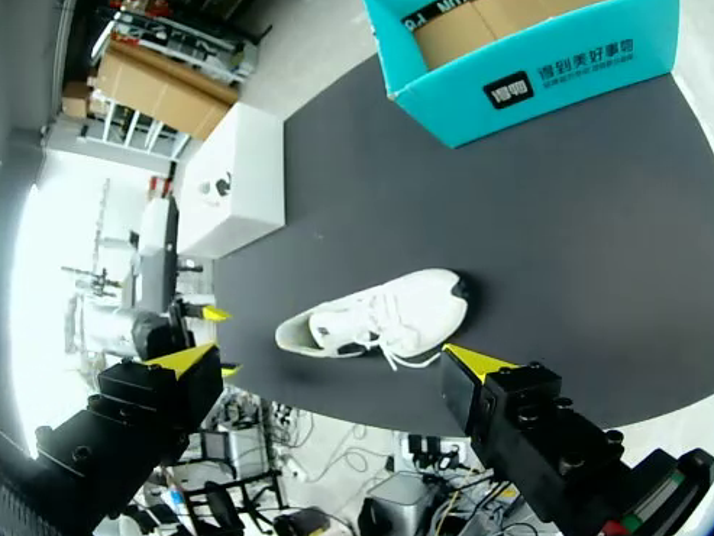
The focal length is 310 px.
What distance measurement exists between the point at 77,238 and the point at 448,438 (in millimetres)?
5093

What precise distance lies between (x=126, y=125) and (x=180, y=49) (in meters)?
2.186

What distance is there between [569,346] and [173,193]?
552.0 cm

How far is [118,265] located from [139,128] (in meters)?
2.508

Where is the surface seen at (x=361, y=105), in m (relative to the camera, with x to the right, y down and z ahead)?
(0.013, -0.321, 0.548)

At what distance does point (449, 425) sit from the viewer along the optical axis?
383 millimetres

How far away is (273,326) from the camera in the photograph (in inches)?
26.60

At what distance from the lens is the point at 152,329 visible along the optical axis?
41.3cm

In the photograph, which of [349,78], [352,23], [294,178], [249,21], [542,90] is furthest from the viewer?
[249,21]

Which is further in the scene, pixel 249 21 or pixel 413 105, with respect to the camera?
pixel 249 21

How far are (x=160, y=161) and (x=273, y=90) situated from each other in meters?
3.277

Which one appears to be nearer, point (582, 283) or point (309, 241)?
point (582, 283)

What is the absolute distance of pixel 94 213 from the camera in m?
3.413

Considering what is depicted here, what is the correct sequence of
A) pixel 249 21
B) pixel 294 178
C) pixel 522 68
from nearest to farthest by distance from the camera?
pixel 522 68 → pixel 294 178 → pixel 249 21

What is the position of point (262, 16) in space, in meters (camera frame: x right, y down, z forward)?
(-1.248, -3.475, 3.051)

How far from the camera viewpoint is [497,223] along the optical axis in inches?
14.52

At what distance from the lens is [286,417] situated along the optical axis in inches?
69.81

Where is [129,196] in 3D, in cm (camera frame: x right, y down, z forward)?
(-373.7, -111.7, 394.7)

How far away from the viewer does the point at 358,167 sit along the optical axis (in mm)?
539

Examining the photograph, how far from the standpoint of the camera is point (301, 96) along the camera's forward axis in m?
2.118

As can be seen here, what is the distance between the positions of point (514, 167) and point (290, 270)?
1.574 ft

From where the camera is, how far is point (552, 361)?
0.304 m

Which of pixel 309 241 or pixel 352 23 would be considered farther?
pixel 352 23
